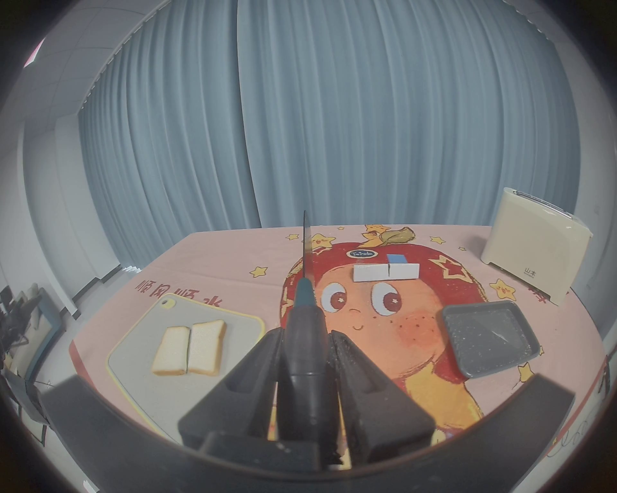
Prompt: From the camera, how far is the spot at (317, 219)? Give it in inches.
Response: The z-distance from the camera to the spot at (317, 219) is 41.1 in.

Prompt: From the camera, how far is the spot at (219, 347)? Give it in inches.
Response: The z-distance from the camera to the spot at (219, 347) is 7.1 in.

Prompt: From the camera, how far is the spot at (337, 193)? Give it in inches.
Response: The z-distance from the camera to the spot at (337, 193) is 36.5 in.

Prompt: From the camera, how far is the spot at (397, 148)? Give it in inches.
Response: The z-distance from the camera to the spot at (397, 148) is 28.7 in.

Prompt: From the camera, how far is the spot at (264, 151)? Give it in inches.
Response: The z-distance from the camera to the spot at (264, 151) is 33.7 in.

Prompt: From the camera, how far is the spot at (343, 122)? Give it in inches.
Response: The z-distance from the camera to the spot at (343, 122) is 28.9 in.

